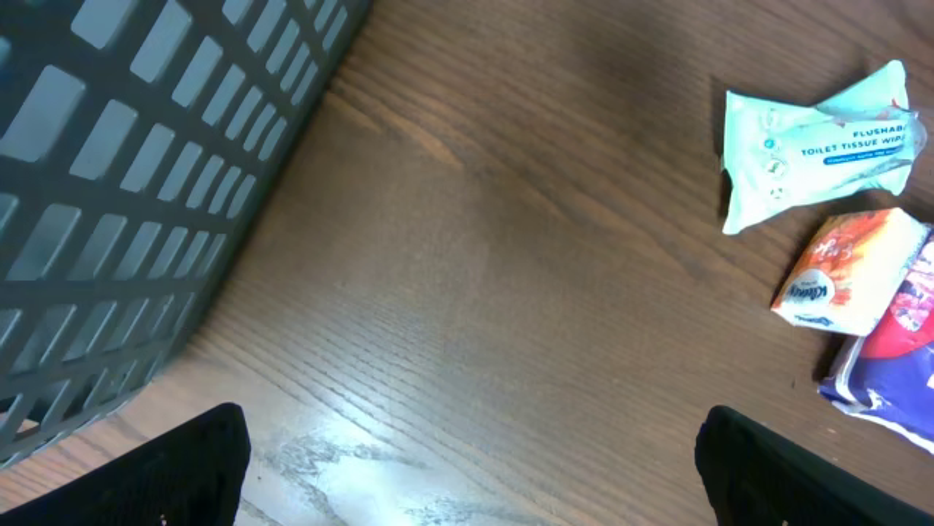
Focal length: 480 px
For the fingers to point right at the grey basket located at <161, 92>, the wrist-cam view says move up.
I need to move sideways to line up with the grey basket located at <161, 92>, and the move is 107 millimetres left.
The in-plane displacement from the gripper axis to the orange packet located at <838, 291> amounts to 210 millimetres right and 59 millimetres down.
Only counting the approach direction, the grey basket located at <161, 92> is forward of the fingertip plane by 102 millimetres.
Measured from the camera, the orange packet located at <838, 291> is 267 millimetres away.
